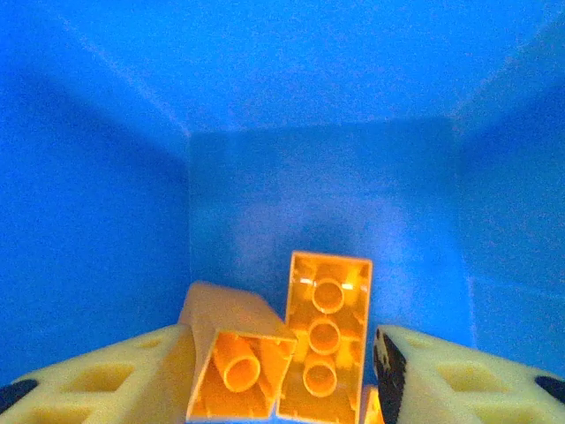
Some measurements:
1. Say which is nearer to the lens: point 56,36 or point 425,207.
point 56,36
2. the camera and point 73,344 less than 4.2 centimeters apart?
no
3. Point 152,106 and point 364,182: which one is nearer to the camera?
point 152,106
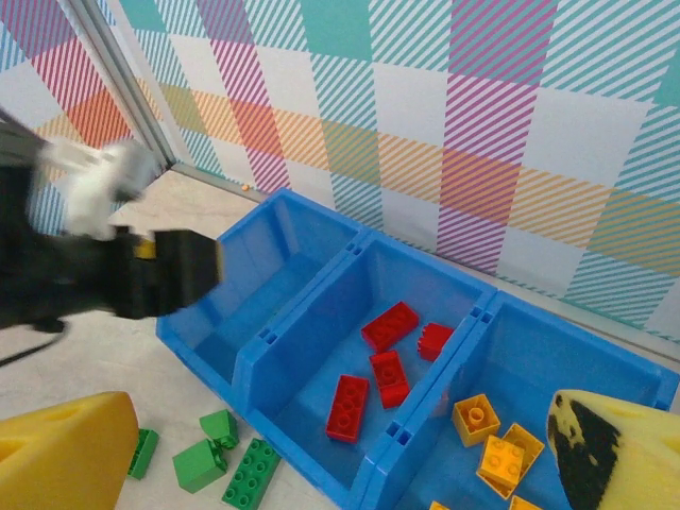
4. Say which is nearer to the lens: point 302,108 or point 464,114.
point 464,114
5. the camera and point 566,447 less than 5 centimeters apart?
no
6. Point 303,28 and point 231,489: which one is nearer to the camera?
point 231,489
